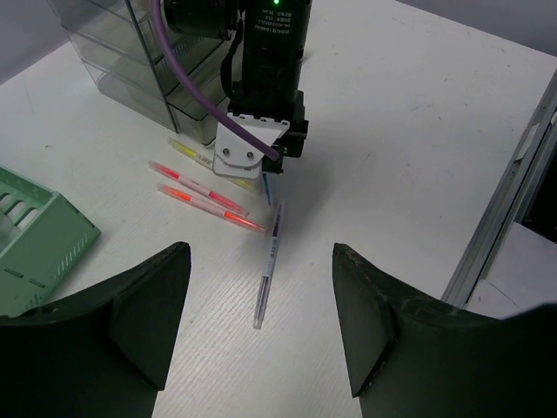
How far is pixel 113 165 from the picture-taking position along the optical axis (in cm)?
45.8

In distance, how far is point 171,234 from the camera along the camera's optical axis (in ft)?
1.338

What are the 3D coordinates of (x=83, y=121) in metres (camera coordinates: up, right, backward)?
(0.134, -0.278, -0.498)

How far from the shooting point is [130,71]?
0.422m

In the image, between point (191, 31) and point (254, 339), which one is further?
point (254, 339)

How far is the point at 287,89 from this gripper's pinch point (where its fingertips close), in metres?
0.213

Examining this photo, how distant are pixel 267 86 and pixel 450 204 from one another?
27.0 centimetres

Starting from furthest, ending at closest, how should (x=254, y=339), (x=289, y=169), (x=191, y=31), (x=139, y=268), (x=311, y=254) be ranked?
(x=289, y=169), (x=311, y=254), (x=254, y=339), (x=191, y=31), (x=139, y=268)

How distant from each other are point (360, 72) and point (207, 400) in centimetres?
49.3

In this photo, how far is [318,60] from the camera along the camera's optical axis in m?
0.550

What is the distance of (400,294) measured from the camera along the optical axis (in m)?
0.087

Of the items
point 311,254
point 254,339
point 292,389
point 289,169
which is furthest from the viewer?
point 289,169

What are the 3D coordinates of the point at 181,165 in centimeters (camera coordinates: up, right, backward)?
(6.3, -12.1, -45.7)

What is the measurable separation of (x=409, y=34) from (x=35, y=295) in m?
0.659

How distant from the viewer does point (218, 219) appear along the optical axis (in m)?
0.416

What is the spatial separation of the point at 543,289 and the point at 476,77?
0.335 m

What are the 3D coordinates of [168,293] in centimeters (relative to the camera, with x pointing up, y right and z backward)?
(-2.8, -3.6, -12.0)

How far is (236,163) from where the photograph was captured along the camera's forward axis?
0.279 meters

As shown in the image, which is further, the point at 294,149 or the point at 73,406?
the point at 294,149

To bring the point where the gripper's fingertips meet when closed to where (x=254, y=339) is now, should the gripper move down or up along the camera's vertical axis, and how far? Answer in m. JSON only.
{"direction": "down", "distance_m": 0.113}

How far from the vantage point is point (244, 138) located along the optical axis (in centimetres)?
26.1

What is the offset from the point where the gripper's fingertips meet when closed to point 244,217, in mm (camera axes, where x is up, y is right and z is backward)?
(11, -28, -265)

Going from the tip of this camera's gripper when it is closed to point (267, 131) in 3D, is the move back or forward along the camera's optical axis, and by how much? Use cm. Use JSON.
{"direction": "forward", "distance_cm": 13.5}

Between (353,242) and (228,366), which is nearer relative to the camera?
(228,366)

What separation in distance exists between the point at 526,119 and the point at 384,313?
547mm

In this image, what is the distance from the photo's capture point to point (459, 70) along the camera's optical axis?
53.2 centimetres

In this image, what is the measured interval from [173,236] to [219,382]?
17.0 centimetres
